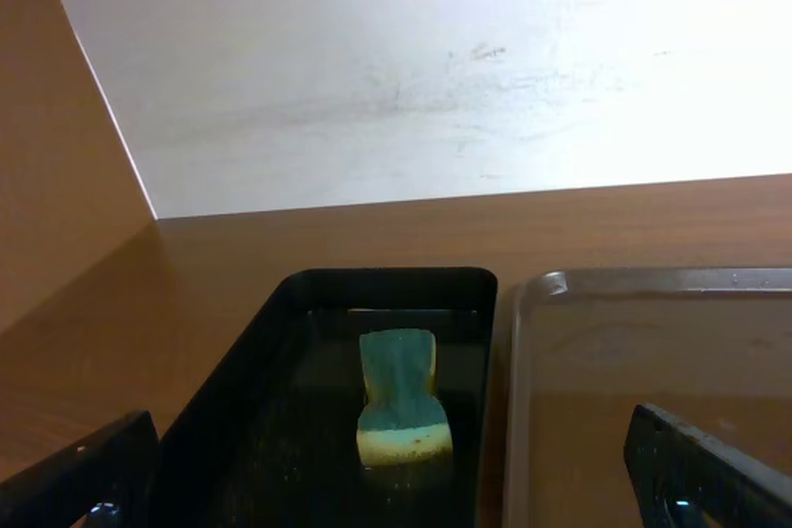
<question>In the direction the gripper is pointing, how far off is the green sponge near 402,434?
a. 325mm
b. 136mm
c. 210mm
d. 503mm</question>
<answer>b</answer>
<question>If I wanted my jaws lined up with the brown tray near 728,345, how far would I slide sideways?
a. left 230mm
b. right 230mm</question>
<answer>b</answer>
<question>Give the up/down error between the gripper's forward axis and the green sponge near 402,434, measured in the wrist camera view.
a. down 139mm
b. up 139mm</question>
<answer>a</answer>
